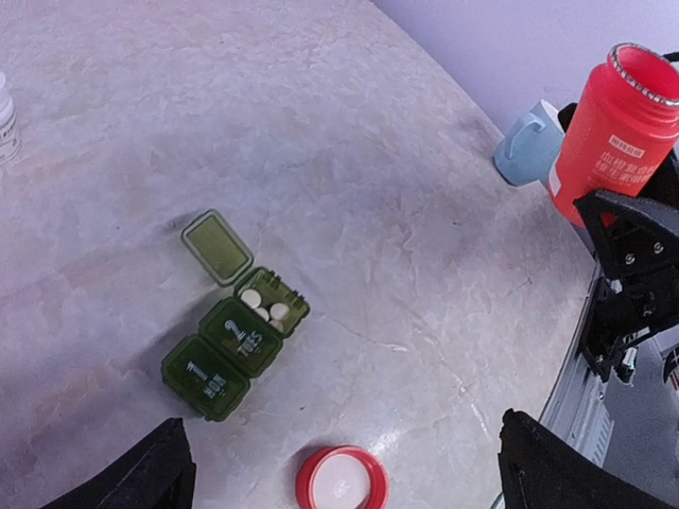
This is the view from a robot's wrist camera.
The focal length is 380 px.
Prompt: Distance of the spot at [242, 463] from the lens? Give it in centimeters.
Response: Roughly 17.4cm from the viewpoint.

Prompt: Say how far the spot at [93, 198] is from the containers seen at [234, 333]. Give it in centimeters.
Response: That's roughly 12.8cm.

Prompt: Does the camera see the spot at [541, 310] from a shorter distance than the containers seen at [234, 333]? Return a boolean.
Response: False

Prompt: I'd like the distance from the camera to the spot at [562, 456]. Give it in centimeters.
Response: It's 6.4cm away.

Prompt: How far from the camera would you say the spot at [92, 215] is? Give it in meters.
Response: It's about 0.196m away.

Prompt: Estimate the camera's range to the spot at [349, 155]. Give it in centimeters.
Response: 33.7cm.

